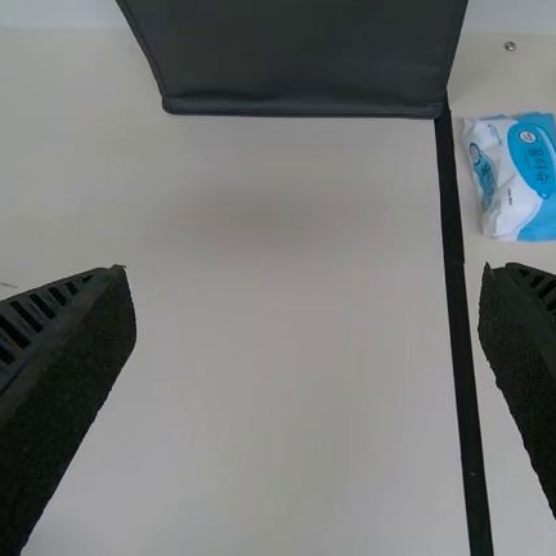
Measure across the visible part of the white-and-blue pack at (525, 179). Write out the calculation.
True size ≈ 12.0 cm
Endpoints: (512, 117), (538, 240)
Size in the image = √((538 − 512)² + (240 − 117)²) = 126 px
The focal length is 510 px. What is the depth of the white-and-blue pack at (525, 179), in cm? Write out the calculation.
Depth = focal length × true size / size in the image = 510 × 12.0 / 126 = 48.6 cm
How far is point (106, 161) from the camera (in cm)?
51.3
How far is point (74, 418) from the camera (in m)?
0.086
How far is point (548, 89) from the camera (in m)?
0.563
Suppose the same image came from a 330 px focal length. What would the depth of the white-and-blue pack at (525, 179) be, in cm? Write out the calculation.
Depth = focal length × true size / size in the image = 330 × 12.0 / 126 = 31.4 cm
